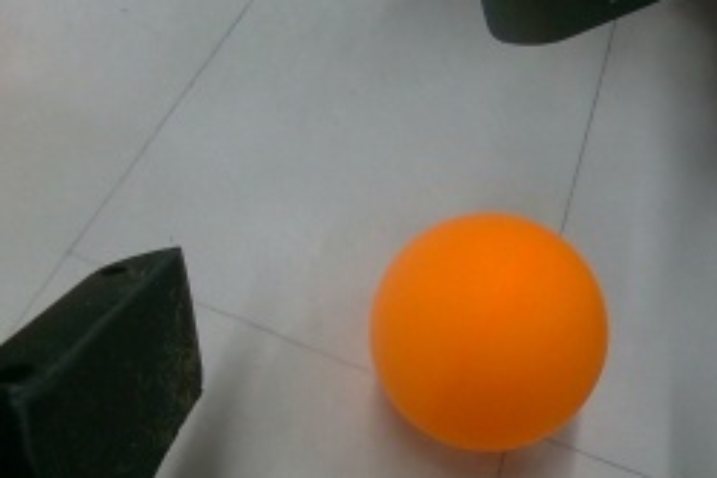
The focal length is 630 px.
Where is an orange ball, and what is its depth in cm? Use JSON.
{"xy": [488, 312], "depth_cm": 9.1}
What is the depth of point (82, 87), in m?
0.14
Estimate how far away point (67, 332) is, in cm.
6.9
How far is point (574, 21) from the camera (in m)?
0.11
